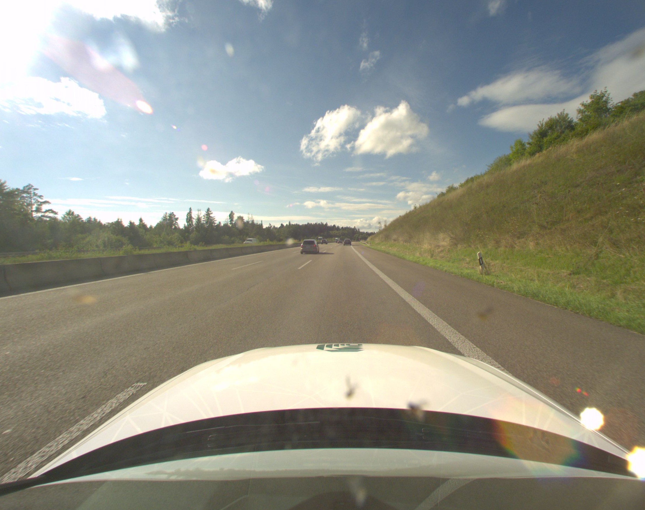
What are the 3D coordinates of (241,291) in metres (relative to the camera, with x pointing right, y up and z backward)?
(-2.41, -1.05, -8.63)

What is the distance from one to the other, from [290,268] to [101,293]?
8.21 m

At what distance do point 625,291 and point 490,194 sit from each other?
72.4 ft

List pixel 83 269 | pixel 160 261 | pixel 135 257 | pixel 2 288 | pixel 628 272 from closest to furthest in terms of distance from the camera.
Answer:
1. pixel 628 272
2. pixel 2 288
3. pixel 83 269
4. pixel 135 257
5. pixel 160 261

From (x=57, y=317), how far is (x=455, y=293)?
9.11 meters

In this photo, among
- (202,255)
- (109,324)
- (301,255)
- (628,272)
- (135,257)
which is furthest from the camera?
(301,255)

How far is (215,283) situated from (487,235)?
1471cm

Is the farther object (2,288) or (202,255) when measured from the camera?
(202,255)

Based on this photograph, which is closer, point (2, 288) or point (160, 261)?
point (2, 288)

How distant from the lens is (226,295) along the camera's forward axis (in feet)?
26.4

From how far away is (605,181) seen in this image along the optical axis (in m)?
13.1

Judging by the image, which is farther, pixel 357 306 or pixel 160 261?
pixel 160 261

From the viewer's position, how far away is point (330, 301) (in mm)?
7002

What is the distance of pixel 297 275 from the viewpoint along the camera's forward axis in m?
12.0

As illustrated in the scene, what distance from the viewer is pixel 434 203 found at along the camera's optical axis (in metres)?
56.2

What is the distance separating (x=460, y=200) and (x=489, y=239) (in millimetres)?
22088

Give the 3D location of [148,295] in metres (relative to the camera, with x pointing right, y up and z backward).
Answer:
(-4.86, -1.09, -8.26)

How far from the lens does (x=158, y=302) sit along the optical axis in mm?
7317

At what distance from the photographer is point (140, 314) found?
20.1 ft

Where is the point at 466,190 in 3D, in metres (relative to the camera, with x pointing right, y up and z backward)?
(20.98, 9.27, -39.55)

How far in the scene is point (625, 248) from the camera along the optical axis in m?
8.19

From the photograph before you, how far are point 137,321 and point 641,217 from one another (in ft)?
47.1

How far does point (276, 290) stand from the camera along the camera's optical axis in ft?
28.7
